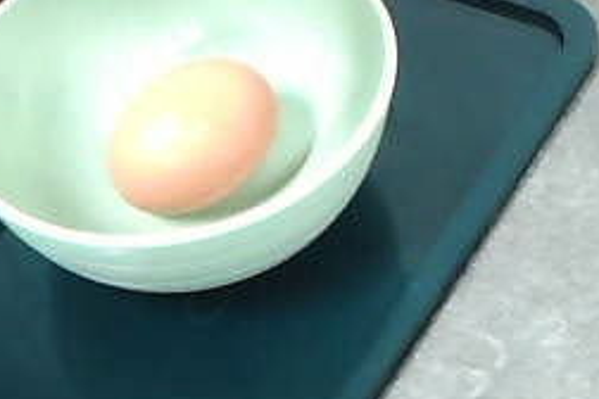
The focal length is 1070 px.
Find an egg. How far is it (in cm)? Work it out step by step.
Position in the image: (196, 129)
Edge pixels: (128, 201), (257, 72)
Apparent span = √((257 − 128)² + (201 − 72)²) = 182 px
Physical span ≈ 5.9 cm
Depth = focal length × physical span / apparent span = 1070 × 5.9 / 182 = 34.7 cm
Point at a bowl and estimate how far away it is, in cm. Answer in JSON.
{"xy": [58, 58], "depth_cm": 35.1}
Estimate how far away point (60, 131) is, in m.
0.352
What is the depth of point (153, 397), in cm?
31.8
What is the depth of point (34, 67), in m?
0.345
